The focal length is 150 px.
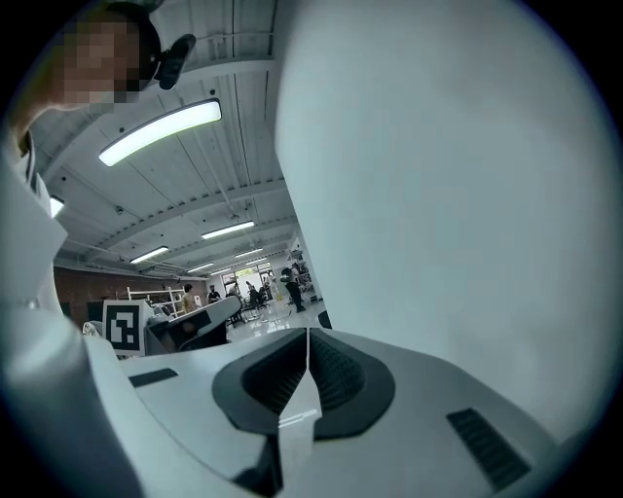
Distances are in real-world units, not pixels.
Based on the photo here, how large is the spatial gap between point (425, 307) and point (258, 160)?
2.754 m

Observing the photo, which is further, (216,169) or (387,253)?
(216,169)

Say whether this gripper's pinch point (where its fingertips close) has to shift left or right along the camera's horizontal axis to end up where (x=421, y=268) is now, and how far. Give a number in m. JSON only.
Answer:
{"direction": "right", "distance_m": 0.300}

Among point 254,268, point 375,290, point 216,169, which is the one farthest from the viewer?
point 254,268

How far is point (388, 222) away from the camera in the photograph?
404 millimetres

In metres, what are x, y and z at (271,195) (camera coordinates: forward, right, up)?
(3.208, -0.922, 1.322)

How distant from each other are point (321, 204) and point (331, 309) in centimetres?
86.6

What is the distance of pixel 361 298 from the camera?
2.231 feet

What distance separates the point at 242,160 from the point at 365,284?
2541 mm

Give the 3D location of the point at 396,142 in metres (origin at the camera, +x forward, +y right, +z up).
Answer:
(0.285, 0.212, 0.276)

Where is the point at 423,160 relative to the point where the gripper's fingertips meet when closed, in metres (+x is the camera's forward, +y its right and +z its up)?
(0.139, 0.254, 0.256)

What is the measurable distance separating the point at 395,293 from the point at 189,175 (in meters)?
2.985

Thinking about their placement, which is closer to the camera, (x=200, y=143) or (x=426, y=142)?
(x=426, y=142)

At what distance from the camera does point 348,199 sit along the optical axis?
22.15 inches

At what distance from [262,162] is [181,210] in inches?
75.34

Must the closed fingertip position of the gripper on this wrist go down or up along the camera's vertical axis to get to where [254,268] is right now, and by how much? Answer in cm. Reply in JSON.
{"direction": "down", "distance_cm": 48.0}

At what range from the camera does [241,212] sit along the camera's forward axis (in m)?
3.437

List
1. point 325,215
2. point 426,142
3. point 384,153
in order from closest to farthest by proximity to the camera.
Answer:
point 426,142
point 384,153
point 325,215

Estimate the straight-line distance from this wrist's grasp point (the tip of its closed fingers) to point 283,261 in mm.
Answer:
4794

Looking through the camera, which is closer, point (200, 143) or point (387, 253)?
point (387, 253)

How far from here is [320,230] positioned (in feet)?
3.035

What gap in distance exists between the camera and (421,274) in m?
0.342

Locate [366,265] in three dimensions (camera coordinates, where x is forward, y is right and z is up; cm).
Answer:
(57.4, 22.4, -4.8)

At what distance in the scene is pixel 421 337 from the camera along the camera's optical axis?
0.370 meters

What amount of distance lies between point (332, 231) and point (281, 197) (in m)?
3.040

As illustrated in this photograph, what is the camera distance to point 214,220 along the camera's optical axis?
10.777 ft

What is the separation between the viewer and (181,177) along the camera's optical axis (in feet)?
5.790
